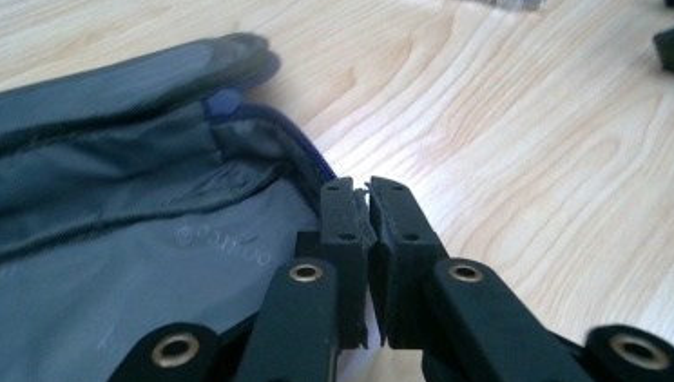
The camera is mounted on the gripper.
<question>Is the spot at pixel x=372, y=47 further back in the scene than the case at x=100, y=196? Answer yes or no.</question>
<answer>yes</answer>
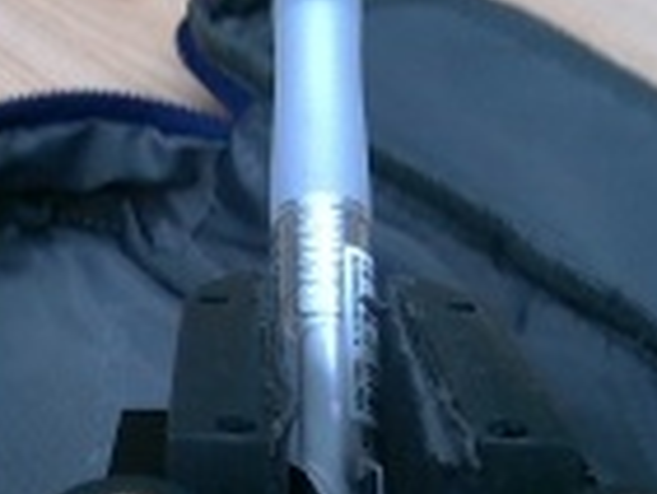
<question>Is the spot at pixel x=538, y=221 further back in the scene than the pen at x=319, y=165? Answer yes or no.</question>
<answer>yes</answer>
